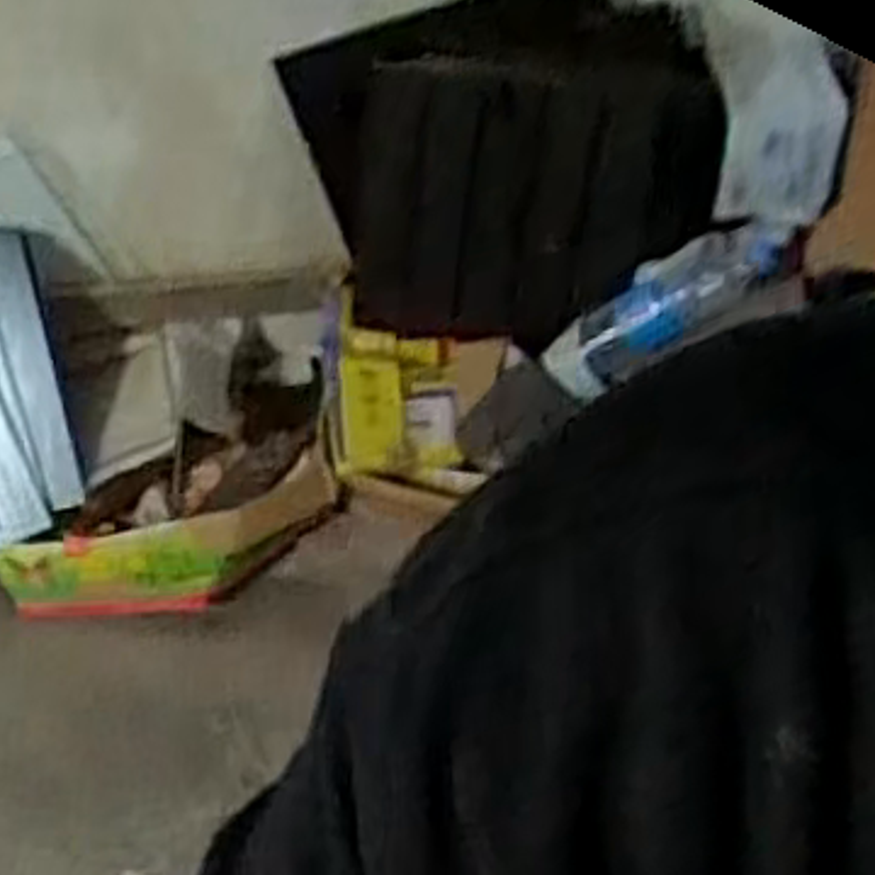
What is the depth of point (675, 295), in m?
1.425
